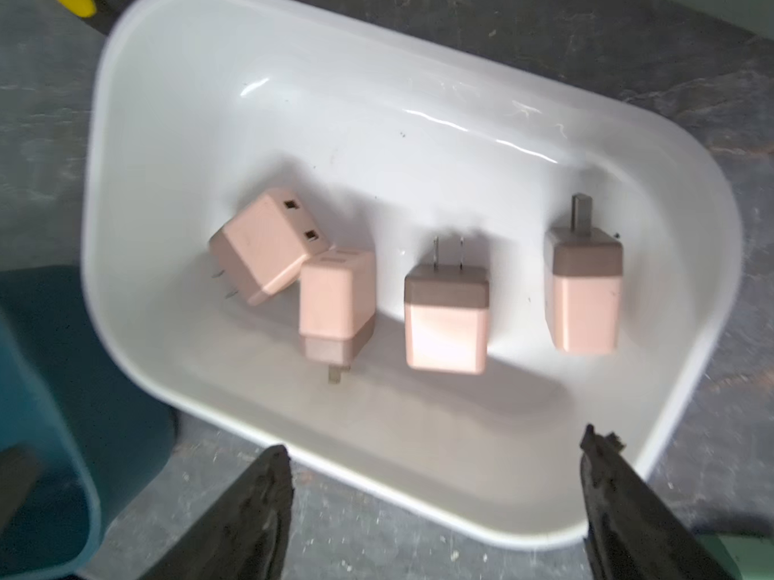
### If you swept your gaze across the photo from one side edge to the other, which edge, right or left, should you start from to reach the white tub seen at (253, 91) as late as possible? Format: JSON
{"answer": "right"}

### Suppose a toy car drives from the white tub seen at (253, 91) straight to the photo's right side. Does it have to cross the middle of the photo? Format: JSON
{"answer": "yes"}

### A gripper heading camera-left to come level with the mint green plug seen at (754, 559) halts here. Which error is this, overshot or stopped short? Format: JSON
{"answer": "overshot"}

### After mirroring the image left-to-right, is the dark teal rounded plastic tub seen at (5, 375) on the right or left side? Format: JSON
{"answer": "right"}

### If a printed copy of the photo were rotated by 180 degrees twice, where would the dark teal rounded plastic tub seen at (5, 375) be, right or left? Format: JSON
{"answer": "left"}

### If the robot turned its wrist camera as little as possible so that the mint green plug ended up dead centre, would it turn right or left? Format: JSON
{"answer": "right"}

